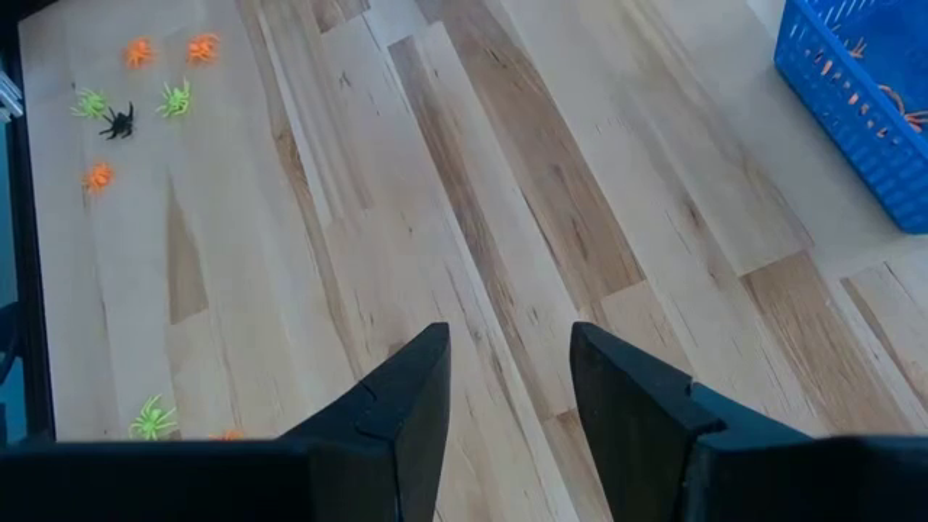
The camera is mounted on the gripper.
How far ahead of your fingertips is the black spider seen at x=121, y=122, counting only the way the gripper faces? around 0.303 m
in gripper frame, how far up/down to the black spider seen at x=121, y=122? up 0.028 m
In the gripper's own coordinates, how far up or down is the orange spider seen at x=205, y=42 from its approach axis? up 0.090 m
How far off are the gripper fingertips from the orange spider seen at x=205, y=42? around 0.411 m
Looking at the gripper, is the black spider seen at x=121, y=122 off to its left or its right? left
